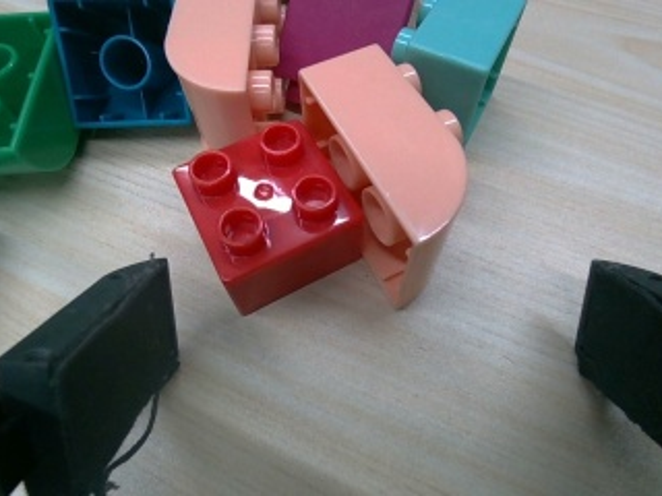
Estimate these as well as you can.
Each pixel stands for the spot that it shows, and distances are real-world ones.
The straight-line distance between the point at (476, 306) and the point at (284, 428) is 50 millimeters.
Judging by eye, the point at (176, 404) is 94 millimeters from the camera.
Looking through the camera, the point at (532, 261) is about 109 millimeters away.
